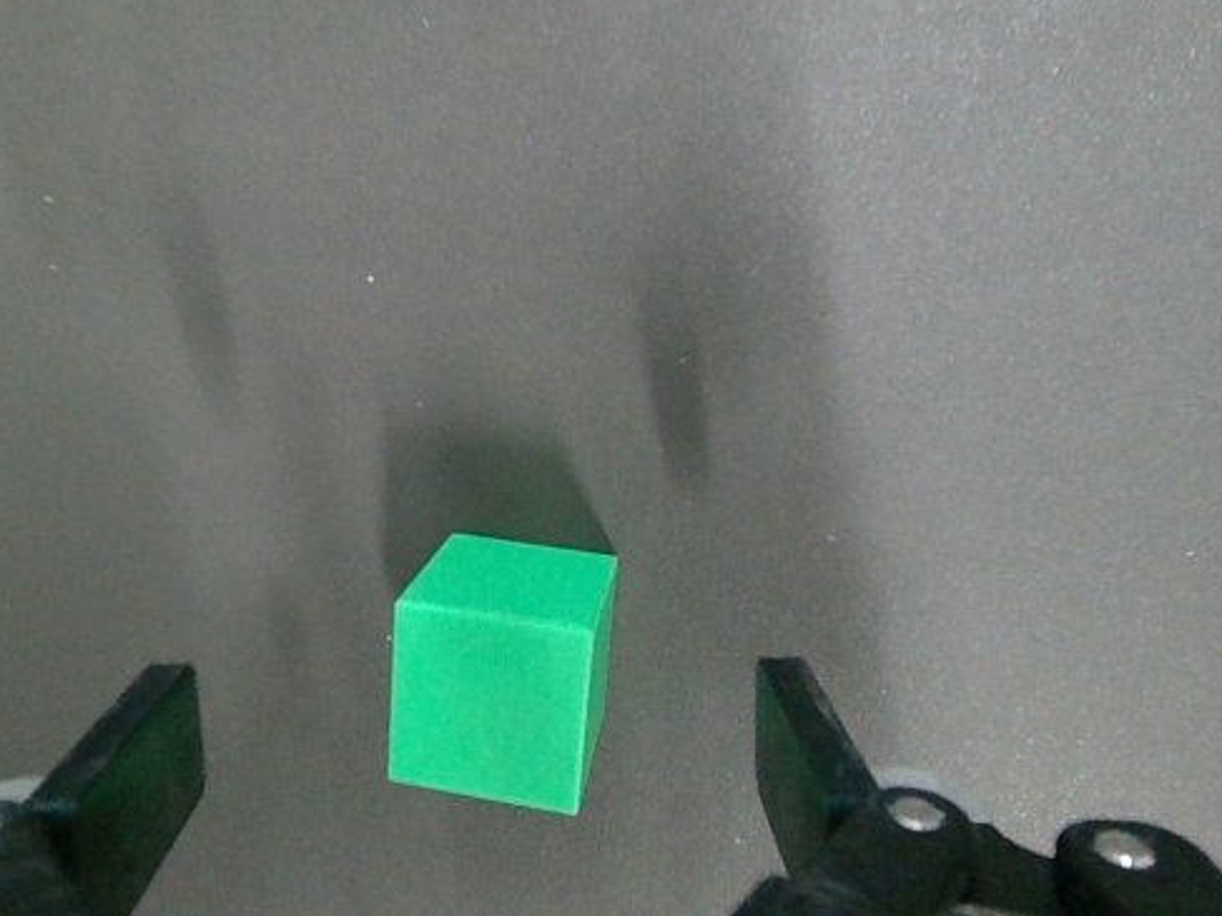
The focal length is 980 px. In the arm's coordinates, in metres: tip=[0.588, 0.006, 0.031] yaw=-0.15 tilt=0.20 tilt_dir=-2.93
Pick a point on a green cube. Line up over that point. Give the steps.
Green cube: pixel (503, 623)
Going straight down, the gripper lands at: (488, 712)
Error right in the picture ≈ 0.003 m
Error up in the picture ≈ 0.016 m
Picture right, in the arm's axes = (cos(yaw), sin(yaw)) = (cos(-0.15), sin(-0.15)) = (0.989, -0.149)
Picture up, in the arm's axes = (-sin(yaw), cos(yaw)) = (0.149, 0.989)
Move = error right · picture right + error up · picture up = 0.003 · (0.989, -0.149) + 0.016 · (0.149, 0.989) = (0.005, 0.015) m
New position = tip + move = (0.588, 0.006) + (0.005, 0.015) = (0.593, 0.021) m
Distance to move = √(0.005² + 0.015²) = 0.016 m
Lined up to begin with (within 0.02 m)? 0.016 < 0.02, so yes
